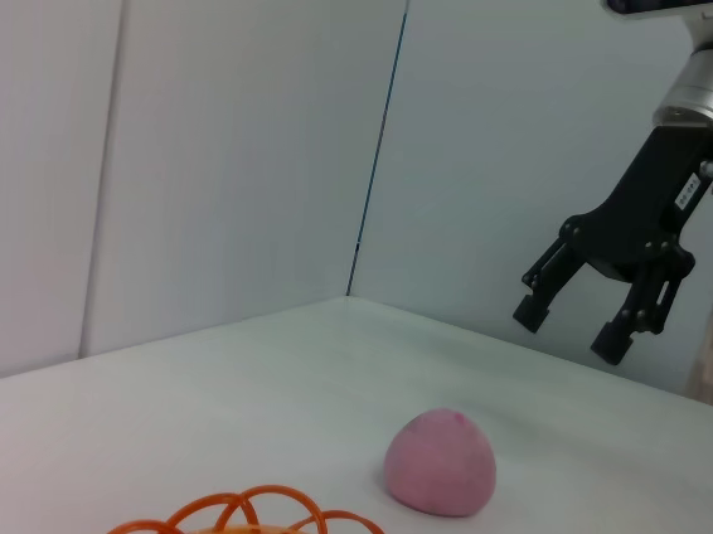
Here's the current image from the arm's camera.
[INFO] the pink fruit_width (centimetres): 6.3
[INFO] sensor-to-pink fruit distance (centimetres): 42.1
